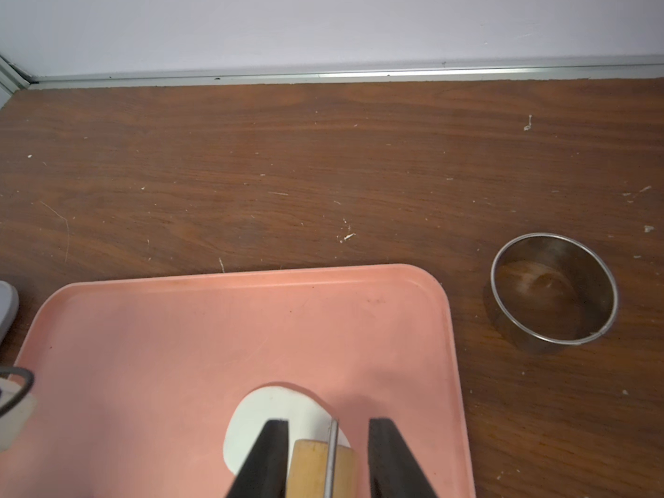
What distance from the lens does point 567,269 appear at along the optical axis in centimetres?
24.6

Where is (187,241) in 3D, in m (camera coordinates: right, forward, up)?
(-0.155, 0.328, 0.007)

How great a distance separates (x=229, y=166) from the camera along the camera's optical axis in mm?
373

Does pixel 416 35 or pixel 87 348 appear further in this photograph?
pixel 416 35

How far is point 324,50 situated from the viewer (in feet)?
1.31

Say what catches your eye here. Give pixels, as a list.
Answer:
- dough (263, 415)
- steel ring cutter (555, 295)

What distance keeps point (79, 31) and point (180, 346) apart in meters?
0.48

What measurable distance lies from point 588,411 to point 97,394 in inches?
14.64

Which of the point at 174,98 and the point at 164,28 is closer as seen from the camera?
the point at 164,28

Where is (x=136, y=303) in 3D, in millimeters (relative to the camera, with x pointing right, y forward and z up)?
(-194, 299, -50)

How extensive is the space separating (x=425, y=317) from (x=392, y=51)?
0.30 metres

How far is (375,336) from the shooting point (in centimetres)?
25.1

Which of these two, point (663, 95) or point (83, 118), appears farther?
point (83, 118)

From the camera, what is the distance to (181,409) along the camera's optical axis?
24.4 cm

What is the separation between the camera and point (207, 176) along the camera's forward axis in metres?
0.37

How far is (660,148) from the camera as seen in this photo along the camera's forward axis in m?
0.30

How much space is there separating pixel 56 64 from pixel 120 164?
0.27 metres

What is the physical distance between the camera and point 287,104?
41.2 cm
